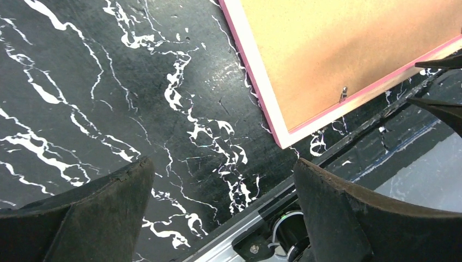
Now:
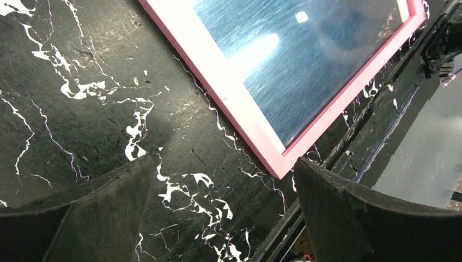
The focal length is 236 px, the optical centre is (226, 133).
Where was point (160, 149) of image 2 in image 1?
[192, 96]
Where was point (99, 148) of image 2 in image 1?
[146, 88]
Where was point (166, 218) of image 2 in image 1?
[192, 150]
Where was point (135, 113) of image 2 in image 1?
[175, 64]
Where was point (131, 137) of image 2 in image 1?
[170, 83]
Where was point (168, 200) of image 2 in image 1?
[194, 137]
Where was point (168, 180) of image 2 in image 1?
[196, 122]
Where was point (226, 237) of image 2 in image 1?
[239, 177]
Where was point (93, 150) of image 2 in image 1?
[142, 89]
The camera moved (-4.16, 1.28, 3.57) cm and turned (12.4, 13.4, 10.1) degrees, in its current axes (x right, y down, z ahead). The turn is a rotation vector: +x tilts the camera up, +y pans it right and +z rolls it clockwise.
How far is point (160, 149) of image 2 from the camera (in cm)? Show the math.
Same point in image 1: (192, 96)
Lens distortion: small
With the camera's turn undone = (192, 96) rotated by (-12.4, -13.4, -10.1) degrees = (131, 159)
Disparity in x = 131 - 160 = -29 px
Pixels from centre = 131 - 226 = -95 px
Depth = (focal length × move right - pixels from centre × move ahead) / disparity = (236 × (-4.16) - (-95) × 3.57) / (-29) = (-981.76 - (-339.15)) / (-29) = -642.61 / (-29) = 22.2 cm
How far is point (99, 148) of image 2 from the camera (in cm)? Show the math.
Same point in image 1: (146, 88)
Lens distortion: small
With the camera's turn undone = (146, 88) rotated by (-12.4, -13.4, -10.1) degrees = (76, 159)
Disparity in x = 76 - 99 = -23 px
Pixels from centre = 76 - 226 = -150 px
Depth = (focal length × move right - pixels from centre × move ahead) / disparity = (236 × (-4.16) - (-150) × 3.57) / (-23) = (-981.76 - (-535.5)) / (-23) = -446.26 / (-23) = 19.4 cm
